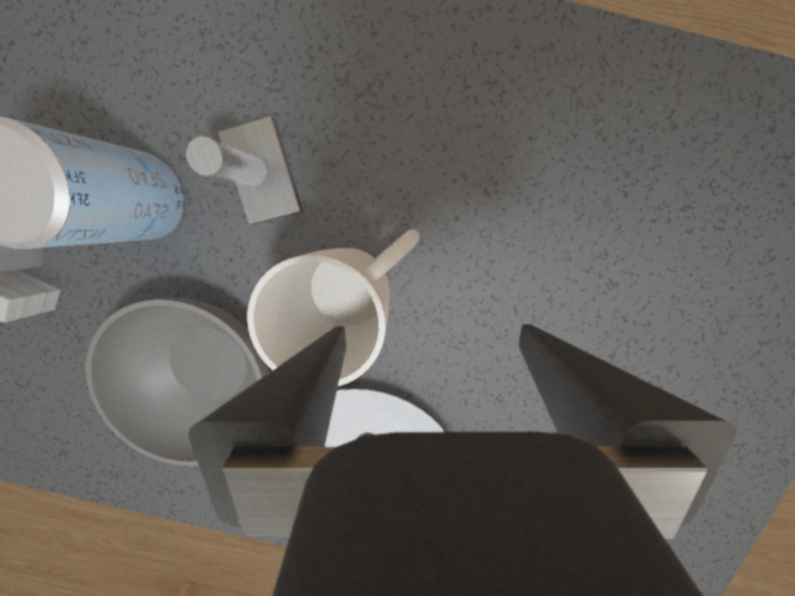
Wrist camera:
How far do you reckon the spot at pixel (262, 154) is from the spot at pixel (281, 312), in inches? 5.2 inches
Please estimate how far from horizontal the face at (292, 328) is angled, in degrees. 88 deg
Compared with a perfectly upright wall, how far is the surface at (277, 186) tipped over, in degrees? 90 deg
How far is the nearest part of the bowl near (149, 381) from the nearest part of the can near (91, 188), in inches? 1.9 inches
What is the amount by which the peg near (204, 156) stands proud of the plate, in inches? 2.6 inches
